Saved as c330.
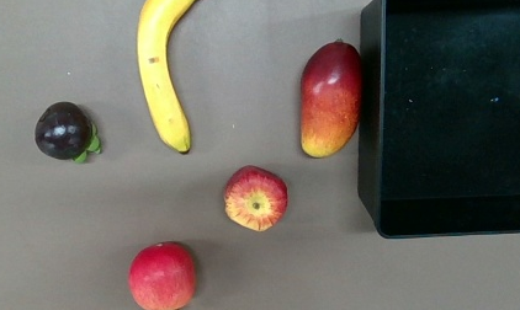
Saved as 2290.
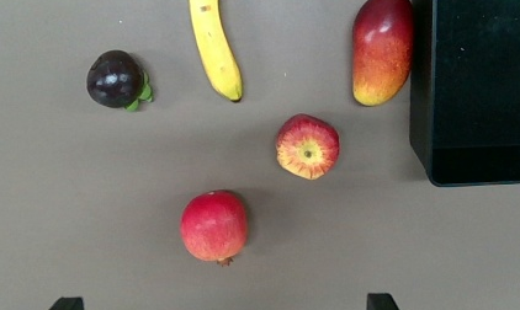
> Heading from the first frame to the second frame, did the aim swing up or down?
down
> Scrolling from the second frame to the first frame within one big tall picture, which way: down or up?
up
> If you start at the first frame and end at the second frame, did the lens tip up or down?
down
